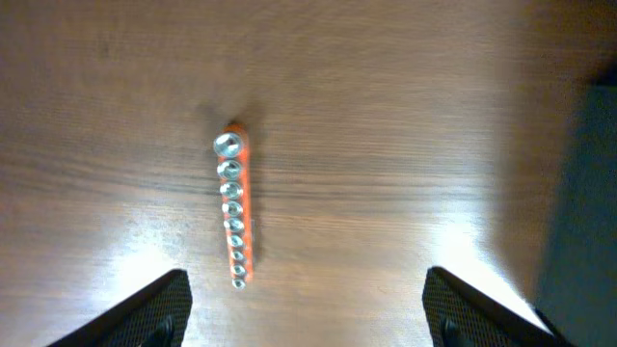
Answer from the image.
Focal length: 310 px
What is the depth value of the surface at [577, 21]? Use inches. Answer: About 7.0 in
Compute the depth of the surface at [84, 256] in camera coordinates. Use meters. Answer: About 0.248 m
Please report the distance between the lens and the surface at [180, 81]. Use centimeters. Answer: About 19.6 cm
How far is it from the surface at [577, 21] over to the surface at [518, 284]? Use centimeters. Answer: About 19.0 cm
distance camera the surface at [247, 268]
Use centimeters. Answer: About 23.9 cm
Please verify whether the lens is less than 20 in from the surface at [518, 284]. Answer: Yes
